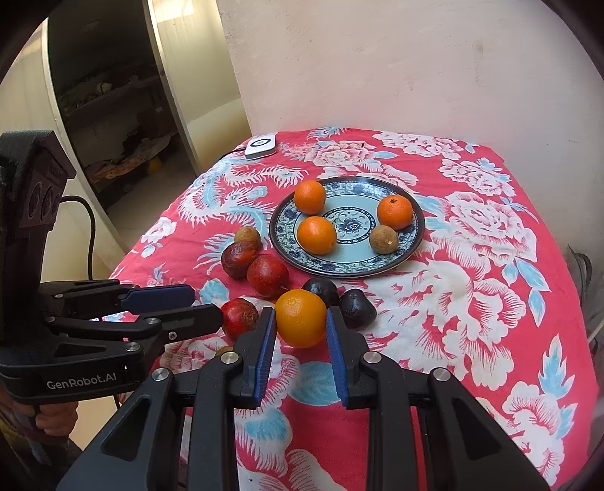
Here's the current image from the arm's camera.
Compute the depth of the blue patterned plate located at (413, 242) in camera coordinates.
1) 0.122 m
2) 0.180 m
2
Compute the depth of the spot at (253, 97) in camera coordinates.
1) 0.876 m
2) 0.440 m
2
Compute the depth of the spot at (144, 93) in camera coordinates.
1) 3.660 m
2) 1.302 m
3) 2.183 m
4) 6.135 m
3
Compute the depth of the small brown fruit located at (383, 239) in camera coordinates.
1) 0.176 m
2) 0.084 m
1
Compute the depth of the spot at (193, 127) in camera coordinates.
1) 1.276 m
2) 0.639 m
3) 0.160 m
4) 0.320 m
1
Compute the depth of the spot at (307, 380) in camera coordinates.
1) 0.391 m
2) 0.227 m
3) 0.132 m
3
